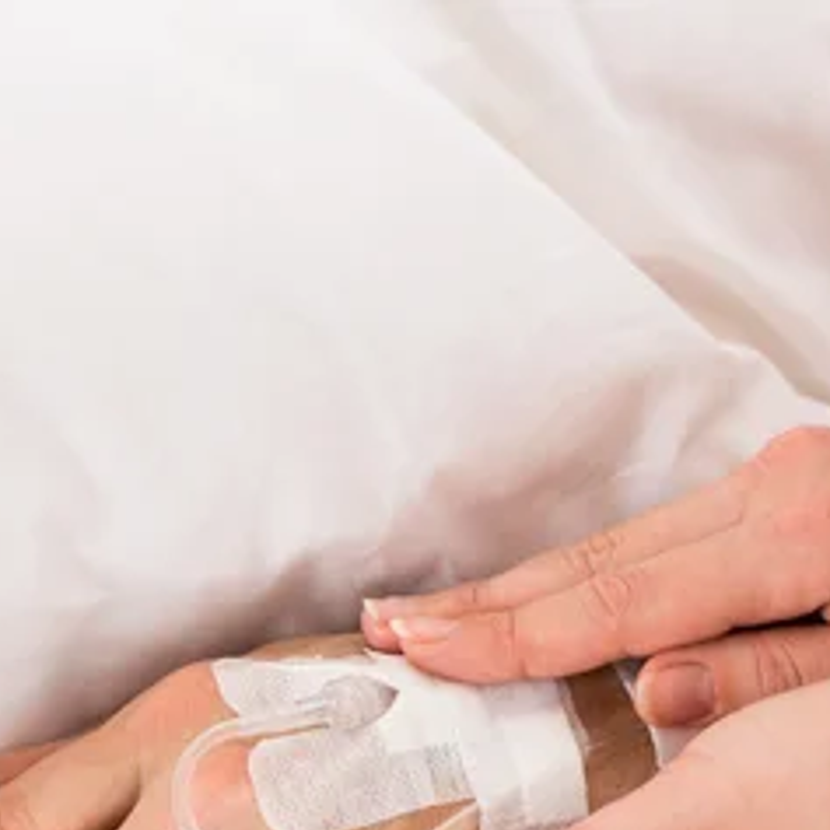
Let me know the depth of the medical tape located at column 411, row 754. In centimetres, please.
61.6

